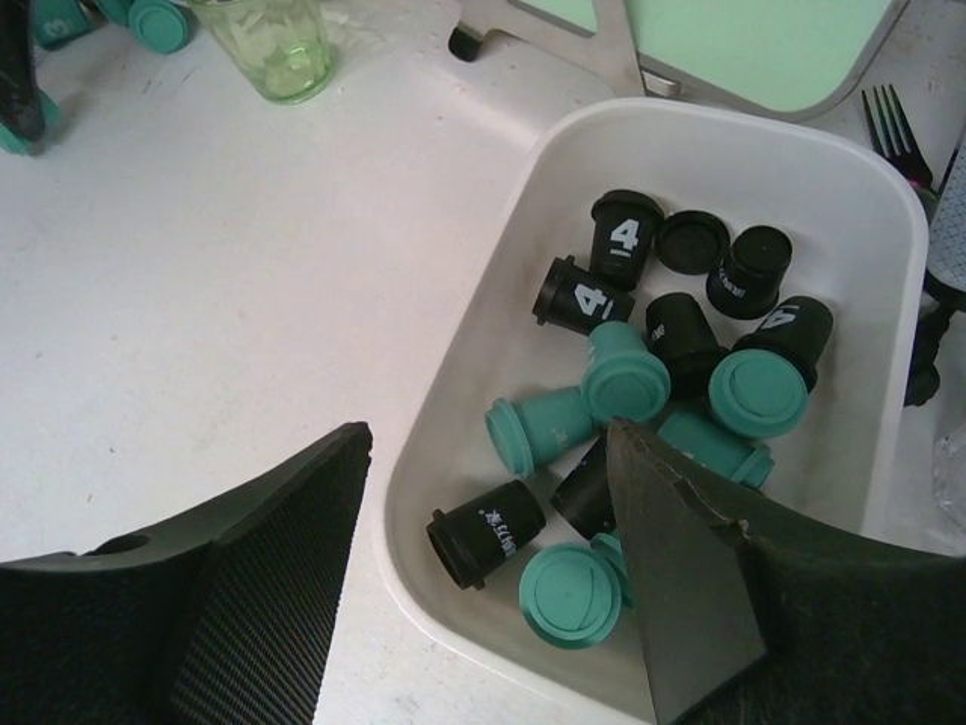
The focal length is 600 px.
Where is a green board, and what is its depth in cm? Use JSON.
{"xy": [787, 56], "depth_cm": 25.6}
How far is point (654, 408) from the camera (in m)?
0.238
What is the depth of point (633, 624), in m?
0.234
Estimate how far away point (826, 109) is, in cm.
25.8
